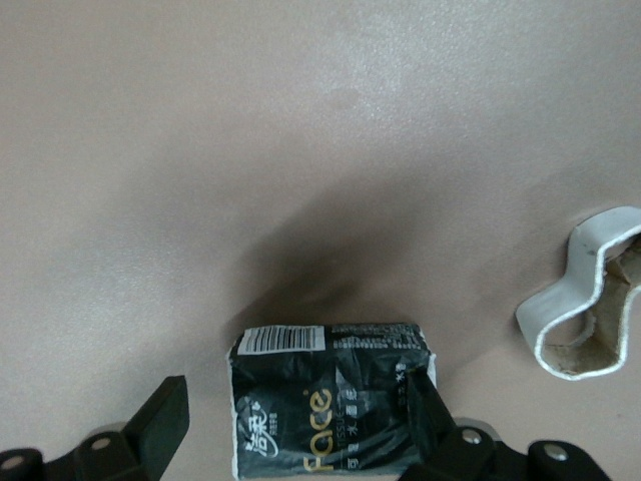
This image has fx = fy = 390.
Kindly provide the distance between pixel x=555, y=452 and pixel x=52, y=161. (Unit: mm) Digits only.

195

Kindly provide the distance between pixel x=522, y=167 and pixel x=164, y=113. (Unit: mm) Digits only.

134

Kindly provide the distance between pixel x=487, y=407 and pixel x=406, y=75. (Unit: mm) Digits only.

141

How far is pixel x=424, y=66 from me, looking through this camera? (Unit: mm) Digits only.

134

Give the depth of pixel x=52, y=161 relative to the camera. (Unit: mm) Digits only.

154

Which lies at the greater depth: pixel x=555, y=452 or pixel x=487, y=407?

pixel x=487, y=407

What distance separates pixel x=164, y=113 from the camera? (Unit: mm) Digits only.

145

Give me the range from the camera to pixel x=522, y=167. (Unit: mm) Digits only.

140

